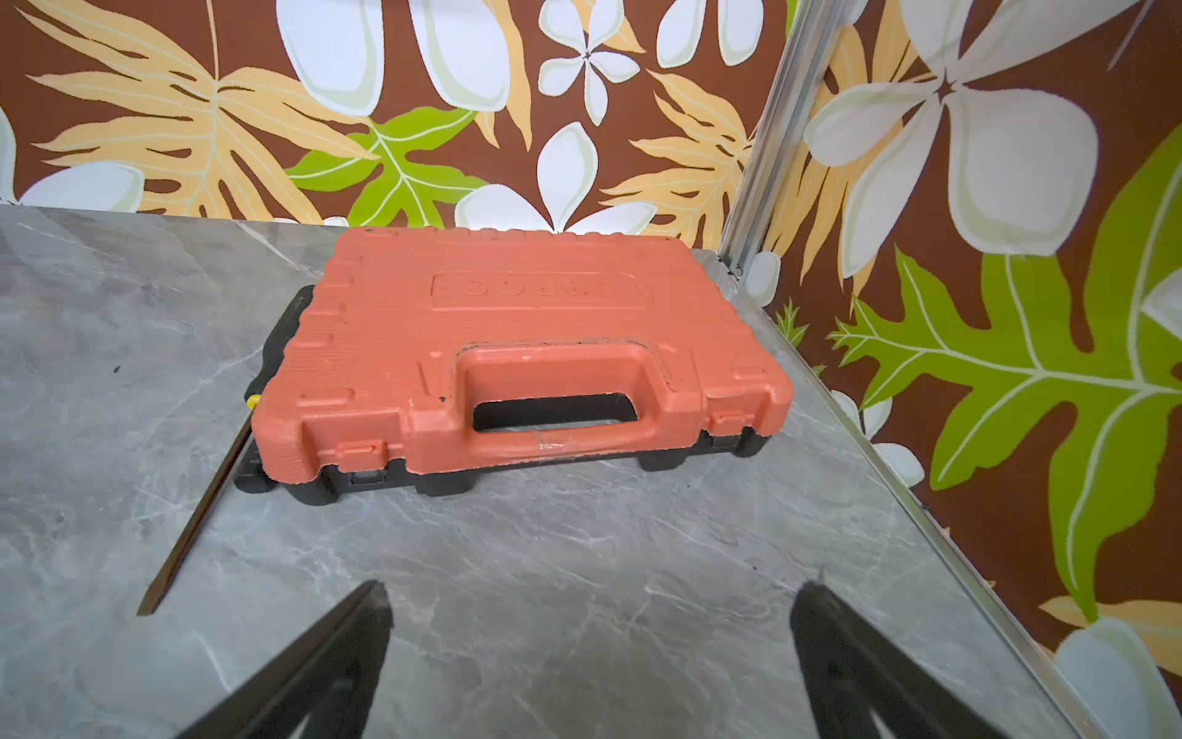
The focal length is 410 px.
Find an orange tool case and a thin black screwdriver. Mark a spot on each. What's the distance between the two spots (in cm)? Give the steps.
Orange tool case: pixel (511, 358), depth ≈ 21.7 cm
Thin black screwdriver: pixel (191, 524), depth ≈ 18.6 cm
Difference across the image ≈ 15.5 cm
Depth difference = 21.7 - 18.6 = 3.1 cm
Distance = sqrt(difference across the image^2 + depth difference^2) = sqrt(15.5^2 + 3.1^2) = 15.8 cm
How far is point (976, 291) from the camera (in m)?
0.278
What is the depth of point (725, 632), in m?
0.189
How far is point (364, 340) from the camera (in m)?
0.212
